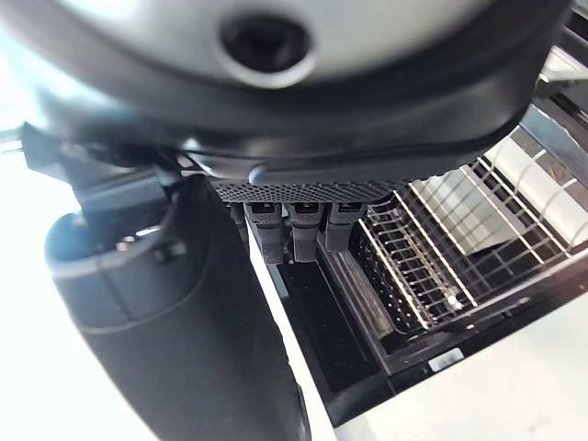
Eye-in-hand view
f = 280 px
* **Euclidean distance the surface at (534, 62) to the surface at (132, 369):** 9.9cm.
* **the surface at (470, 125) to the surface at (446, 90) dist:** 1.5cm.
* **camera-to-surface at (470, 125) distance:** 6.1cm.
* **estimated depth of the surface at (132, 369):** 5.8cm.
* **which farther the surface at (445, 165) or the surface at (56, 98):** The surface at (445, 165).
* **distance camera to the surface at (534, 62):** 5.1cm.
